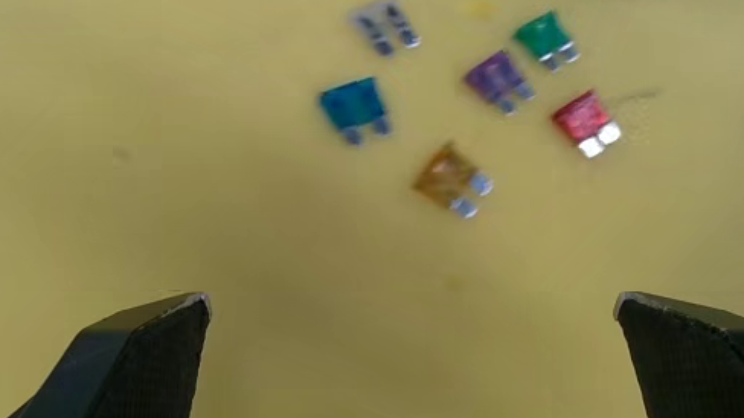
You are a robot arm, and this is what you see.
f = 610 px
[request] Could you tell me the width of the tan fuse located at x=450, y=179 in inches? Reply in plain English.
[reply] The true width of the tan fuse located at x=450, y=179 is 0.7 inches.
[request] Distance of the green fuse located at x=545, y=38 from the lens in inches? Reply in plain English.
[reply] From where the picture was taken, the green fuse located at x=545, y=38 is about 8.2 inches away.
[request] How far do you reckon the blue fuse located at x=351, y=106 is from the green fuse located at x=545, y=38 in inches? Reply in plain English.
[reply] A straight line from the blue fuse located at x=351, y=106 to the green fuse located at x=545, y=38 would be 3.0 inches long.
